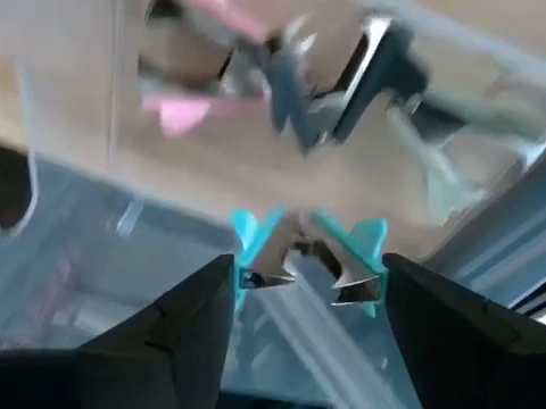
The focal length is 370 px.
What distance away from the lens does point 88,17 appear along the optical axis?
0.452ft

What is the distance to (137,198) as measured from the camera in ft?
0.64

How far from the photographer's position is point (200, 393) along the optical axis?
2.93 inches

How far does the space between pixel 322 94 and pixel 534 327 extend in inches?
3.80

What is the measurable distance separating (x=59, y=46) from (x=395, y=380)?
8.24 inches

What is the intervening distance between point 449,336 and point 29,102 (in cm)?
18.1

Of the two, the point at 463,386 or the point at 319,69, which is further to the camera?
the point at 319,69

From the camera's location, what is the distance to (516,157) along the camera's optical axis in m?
0.17

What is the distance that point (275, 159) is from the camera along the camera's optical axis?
0.575ft

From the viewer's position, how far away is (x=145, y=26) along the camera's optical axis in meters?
0.14

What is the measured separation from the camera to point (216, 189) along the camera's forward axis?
189 mm

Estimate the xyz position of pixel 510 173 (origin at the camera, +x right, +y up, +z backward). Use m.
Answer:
(0.113, 0.015, -0.173)

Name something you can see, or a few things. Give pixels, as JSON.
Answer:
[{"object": "teal stapler remover", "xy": [306, 252]}]

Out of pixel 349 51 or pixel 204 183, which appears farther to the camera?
pixel 204 183

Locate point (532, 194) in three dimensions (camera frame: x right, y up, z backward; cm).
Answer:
(12.4, 0.5, -17.3)

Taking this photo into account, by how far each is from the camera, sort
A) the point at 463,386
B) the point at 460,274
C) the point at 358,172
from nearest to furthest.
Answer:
the point at 463,386, the point at 358,172, the point at 460,274

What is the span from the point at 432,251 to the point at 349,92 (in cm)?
12.5

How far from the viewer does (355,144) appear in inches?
6.54
